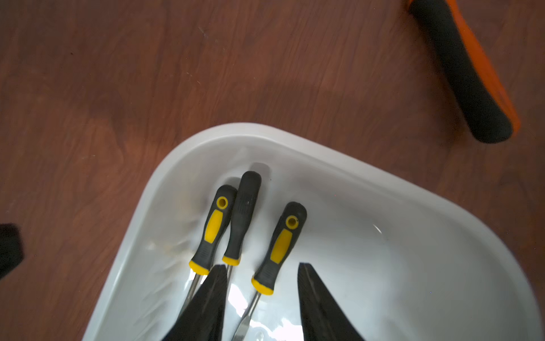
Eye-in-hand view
<question>The black-and-yellow rubber handle at pixel 485,104 right of the gripper?</question>
<answer>yes</answer>
<question>Looking through the gripper camera, what's the vertical distance between the gripper's aim line and the black-and-yellow rubber handle at pixel 485,104? Report lengths in millimetres.</question>
<answer>69 up</answer>
